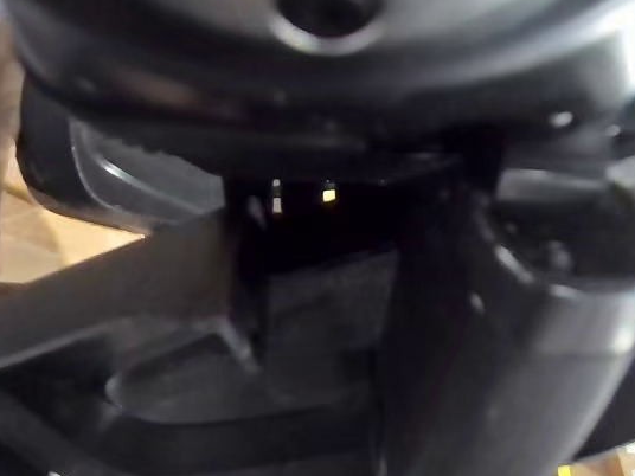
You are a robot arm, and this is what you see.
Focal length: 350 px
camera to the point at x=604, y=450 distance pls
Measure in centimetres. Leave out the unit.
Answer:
11
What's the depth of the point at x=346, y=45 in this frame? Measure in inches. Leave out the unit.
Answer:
2
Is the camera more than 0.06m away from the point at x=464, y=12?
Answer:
No
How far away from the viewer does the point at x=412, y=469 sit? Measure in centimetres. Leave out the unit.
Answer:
6
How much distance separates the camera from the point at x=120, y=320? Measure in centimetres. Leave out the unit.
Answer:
7
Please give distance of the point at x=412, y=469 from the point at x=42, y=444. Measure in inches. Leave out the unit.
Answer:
4
